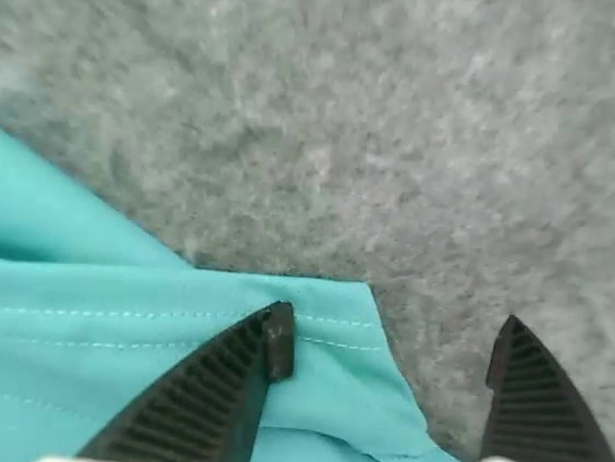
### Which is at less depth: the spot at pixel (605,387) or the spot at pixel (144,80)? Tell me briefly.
The spot at pixel (144,80) sits closer.

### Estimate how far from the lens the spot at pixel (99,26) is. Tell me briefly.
10.7 centimetres, roughly.

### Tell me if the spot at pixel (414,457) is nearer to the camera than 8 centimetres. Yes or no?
No

